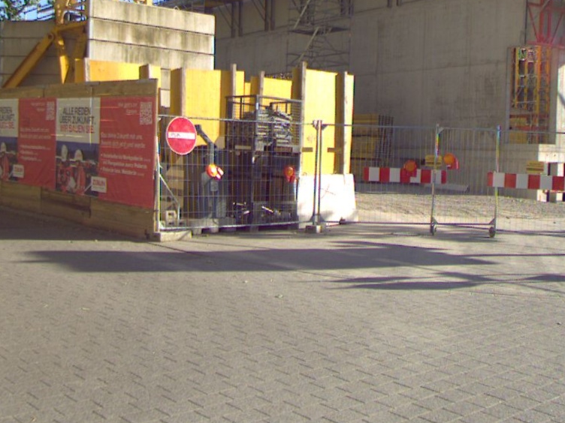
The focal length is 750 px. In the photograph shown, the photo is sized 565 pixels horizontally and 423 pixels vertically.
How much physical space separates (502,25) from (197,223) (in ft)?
67.3

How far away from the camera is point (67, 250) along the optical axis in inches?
382

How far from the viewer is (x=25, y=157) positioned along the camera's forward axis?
49.3ft

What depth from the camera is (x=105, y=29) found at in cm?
1757

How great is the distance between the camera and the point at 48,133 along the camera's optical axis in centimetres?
1431

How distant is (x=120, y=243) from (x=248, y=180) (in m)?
4.17

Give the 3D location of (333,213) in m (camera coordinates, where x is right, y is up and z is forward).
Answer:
(1.01, -0.03, 15.13)

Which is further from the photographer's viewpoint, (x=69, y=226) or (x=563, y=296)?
(x=69, y=226)

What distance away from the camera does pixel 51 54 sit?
68.7ft

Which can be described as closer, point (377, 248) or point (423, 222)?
point (377, 248)

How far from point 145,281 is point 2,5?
25.1 meters

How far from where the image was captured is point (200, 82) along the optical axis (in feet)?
52.0

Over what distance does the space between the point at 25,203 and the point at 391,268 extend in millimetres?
8666

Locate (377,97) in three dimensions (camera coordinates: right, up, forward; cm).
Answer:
(431, 508, 3442)

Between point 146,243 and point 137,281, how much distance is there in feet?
10.4

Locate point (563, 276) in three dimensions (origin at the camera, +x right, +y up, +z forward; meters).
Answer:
(3.50, -0.77, 9.71)

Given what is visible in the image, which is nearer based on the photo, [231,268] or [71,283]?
[71,283]

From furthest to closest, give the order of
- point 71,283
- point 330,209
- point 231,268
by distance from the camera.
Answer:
1. point 330,209
2. point 231,268
3. point 71,283

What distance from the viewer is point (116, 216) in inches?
494

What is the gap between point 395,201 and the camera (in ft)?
69.7

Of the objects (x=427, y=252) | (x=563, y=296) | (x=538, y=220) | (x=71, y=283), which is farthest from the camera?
(x=538, y=220)

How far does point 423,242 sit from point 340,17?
83.5 ft

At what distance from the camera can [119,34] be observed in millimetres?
17842
